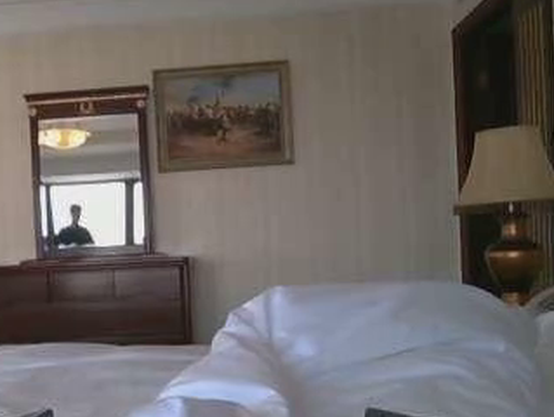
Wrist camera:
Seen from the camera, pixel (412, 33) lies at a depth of 4.20m.
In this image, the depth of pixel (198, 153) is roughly 4.07m.
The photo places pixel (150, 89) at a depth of 4.06m.
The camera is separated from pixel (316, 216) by 4.10m.
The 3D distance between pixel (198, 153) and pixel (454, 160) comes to 1.47m.
